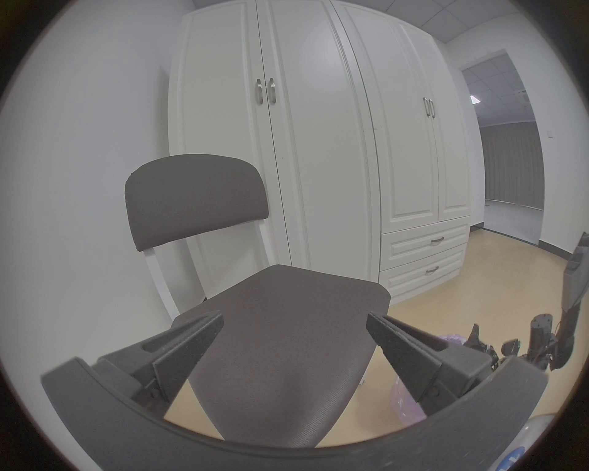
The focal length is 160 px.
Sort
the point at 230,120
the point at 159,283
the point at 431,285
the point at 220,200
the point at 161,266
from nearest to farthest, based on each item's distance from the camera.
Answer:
the point at 159,283 < the point at 220,200 < the point at 230,120 < the point at 161,266 < the point at 431,285

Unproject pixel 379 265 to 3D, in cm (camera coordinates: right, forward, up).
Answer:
(39.7, 67.6, -13.6)

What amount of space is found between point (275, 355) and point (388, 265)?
2.236 ft

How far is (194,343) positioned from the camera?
0.060 meters

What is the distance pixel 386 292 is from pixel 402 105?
0.790 meters

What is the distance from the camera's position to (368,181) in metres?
0.574

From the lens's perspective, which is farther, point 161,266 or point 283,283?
point 161,266

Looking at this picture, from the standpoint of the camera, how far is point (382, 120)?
0.512m

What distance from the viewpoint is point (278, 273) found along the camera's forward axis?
1.514 ft

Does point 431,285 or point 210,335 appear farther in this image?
point 431,285

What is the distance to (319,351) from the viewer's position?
0.646ft

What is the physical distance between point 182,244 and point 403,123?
1272mm

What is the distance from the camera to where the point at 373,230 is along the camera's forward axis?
627 millimetres

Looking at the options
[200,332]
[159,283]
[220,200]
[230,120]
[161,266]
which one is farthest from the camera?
[161,266]

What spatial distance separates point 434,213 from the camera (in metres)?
0.650

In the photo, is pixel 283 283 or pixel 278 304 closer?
pixel 278 304

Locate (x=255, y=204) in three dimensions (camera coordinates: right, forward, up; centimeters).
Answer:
(-11.8, 47.7, 9.5)

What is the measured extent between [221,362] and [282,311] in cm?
14.6

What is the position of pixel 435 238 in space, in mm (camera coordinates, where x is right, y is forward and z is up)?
(768, 681, -14)

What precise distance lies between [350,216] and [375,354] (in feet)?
1.966

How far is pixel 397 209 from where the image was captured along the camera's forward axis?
618 mm

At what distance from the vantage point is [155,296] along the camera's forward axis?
519mm

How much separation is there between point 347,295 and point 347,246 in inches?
13.74
